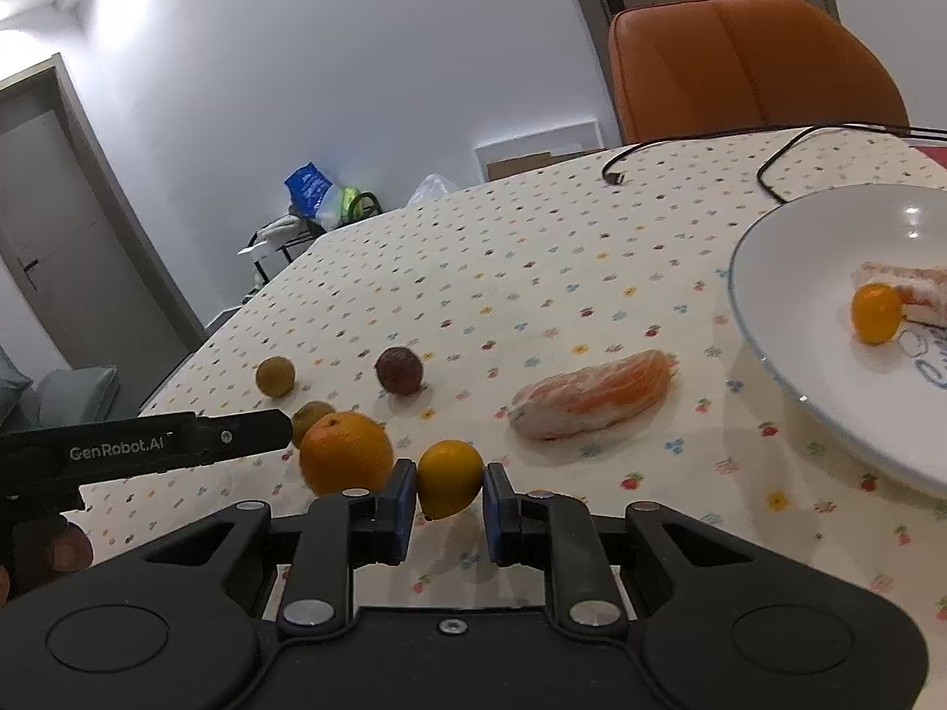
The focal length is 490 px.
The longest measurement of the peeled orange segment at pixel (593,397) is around 7cm.
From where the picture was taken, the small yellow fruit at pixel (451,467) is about 13cm away.
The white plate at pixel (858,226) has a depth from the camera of 18cm.
